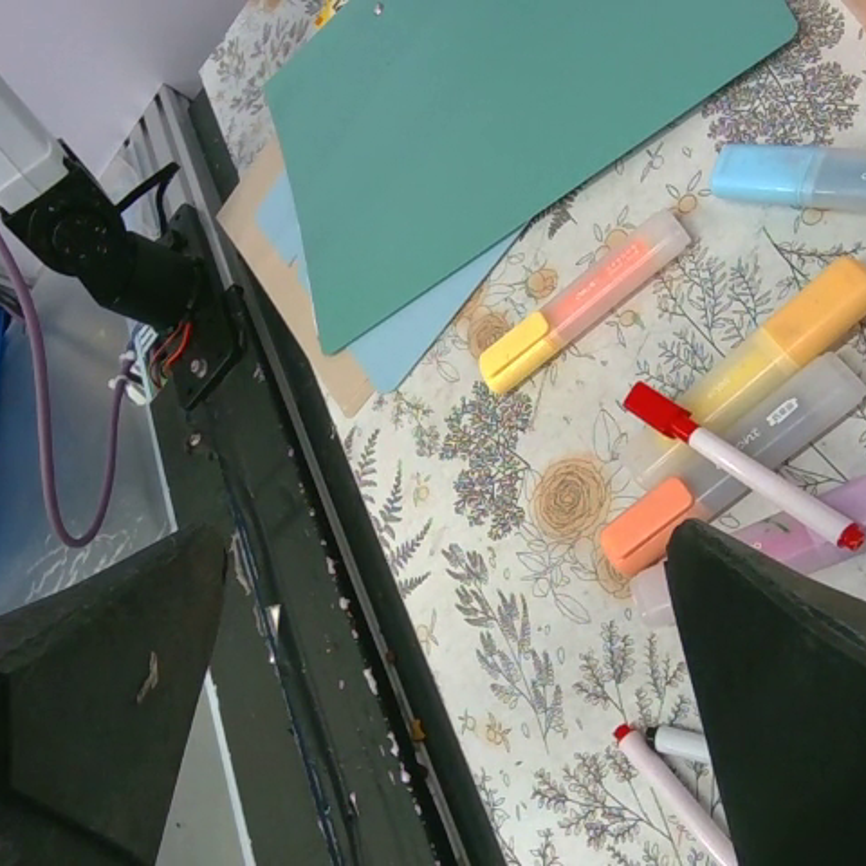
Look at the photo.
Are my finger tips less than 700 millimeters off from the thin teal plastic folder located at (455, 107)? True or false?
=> true
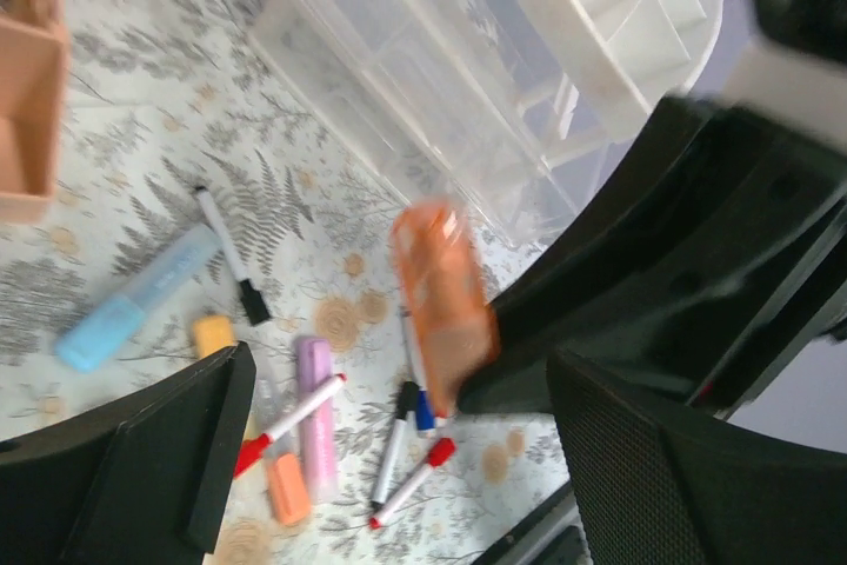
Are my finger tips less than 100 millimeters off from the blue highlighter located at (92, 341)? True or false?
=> false
